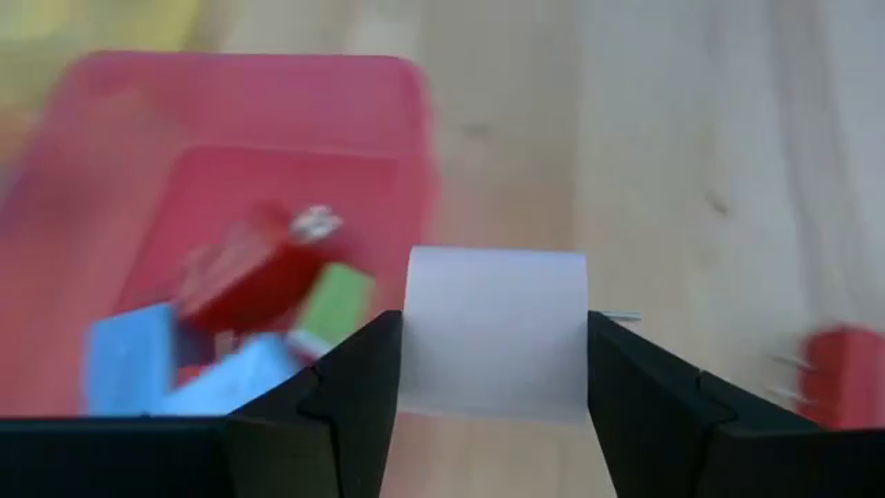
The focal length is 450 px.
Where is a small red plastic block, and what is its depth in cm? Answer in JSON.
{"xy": [250, 277], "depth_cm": 19.0}
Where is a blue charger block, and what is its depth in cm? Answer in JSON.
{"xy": [130, 354], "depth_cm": 20.4}
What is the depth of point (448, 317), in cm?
10.8
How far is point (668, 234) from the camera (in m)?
0.205
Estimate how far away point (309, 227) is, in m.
0.209
